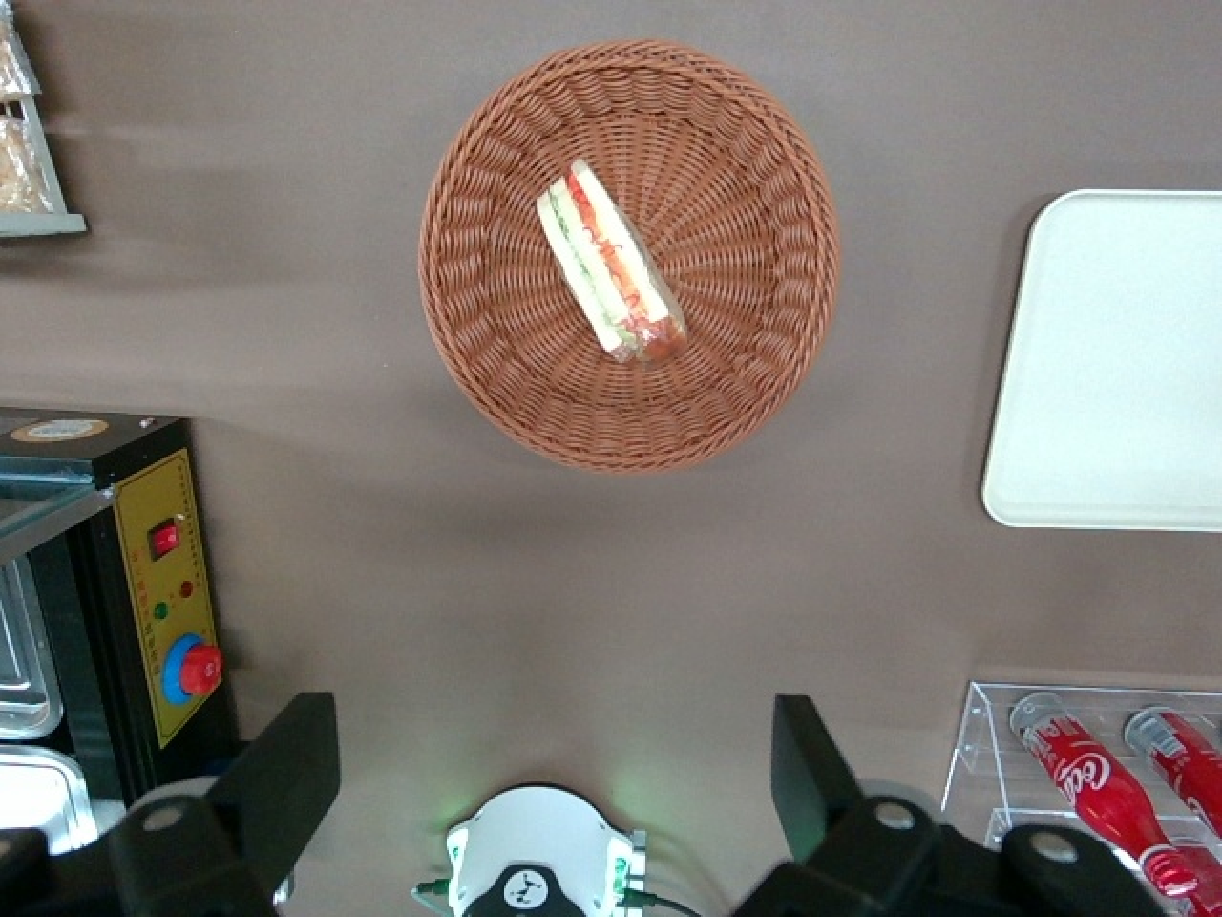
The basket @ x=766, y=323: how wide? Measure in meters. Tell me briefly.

Around 0.290 m across.

